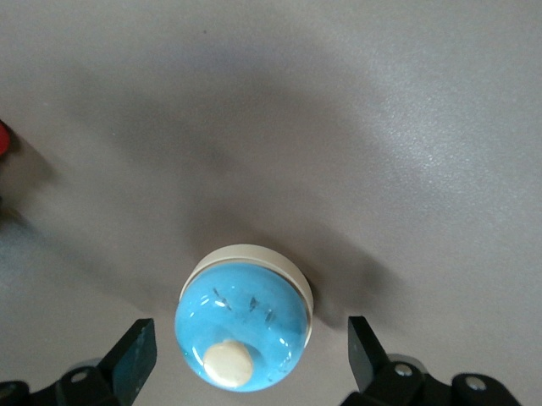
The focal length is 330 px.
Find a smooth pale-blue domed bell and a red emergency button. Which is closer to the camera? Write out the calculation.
Smooth pale-blue domed bell: at (243, 317), depth ≈ 12.4 cm
Red emergency button: at (4, 135), depth ≈ 14.6 cm
Comparison: 12.4 < 14.6
Closer to the camera: smooth pale-blue domed bell
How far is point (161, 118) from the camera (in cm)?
14.2
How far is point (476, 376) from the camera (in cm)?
9.6
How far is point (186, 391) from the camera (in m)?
0.182
